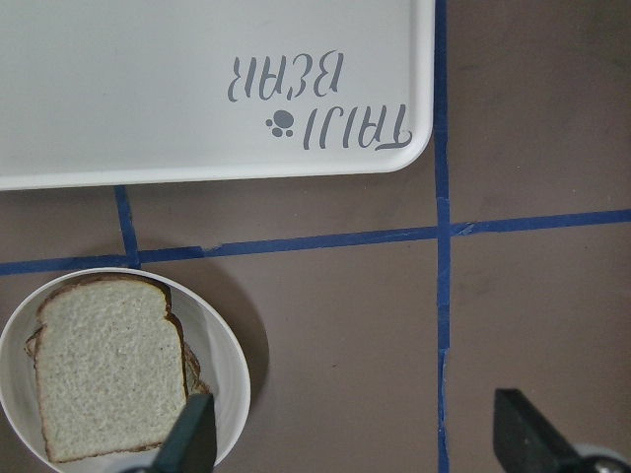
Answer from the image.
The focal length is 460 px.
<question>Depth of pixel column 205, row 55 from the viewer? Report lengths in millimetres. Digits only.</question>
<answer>325</answer>
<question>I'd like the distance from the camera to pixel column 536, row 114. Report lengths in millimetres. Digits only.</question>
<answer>340</answer>
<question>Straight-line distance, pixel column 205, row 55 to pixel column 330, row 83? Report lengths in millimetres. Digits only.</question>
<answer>91</answer>
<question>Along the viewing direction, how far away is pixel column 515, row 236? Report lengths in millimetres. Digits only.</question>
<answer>361</answer>
